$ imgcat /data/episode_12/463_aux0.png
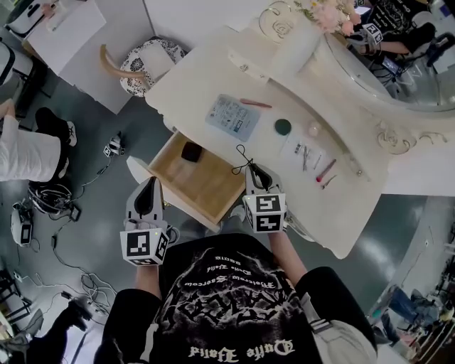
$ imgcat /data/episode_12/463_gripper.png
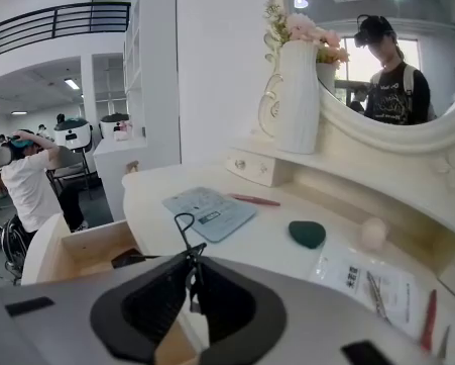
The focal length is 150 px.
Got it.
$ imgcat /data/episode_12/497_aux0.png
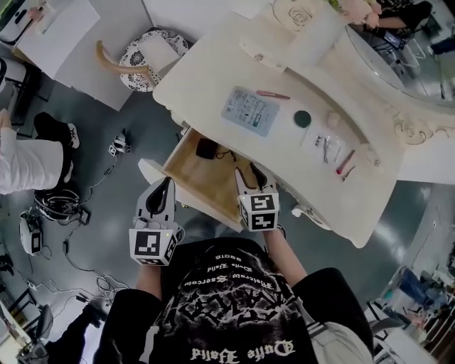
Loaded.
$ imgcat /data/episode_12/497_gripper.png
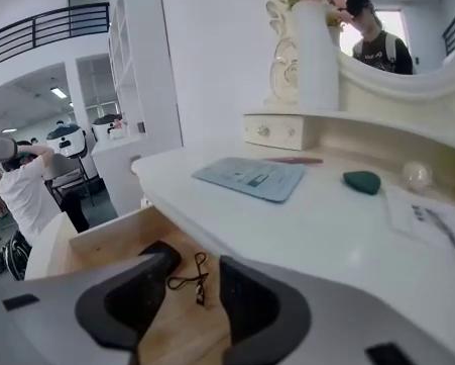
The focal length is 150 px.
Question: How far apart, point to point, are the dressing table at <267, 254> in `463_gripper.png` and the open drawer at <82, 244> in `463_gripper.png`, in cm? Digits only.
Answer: 38.2

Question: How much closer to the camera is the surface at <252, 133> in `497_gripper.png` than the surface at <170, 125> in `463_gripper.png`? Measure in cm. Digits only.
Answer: 55.8

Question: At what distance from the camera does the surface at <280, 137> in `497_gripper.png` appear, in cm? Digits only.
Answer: 35.1

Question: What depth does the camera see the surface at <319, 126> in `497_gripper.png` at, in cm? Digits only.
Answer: 35.8

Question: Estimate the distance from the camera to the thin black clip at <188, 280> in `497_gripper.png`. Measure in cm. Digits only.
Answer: 21.2

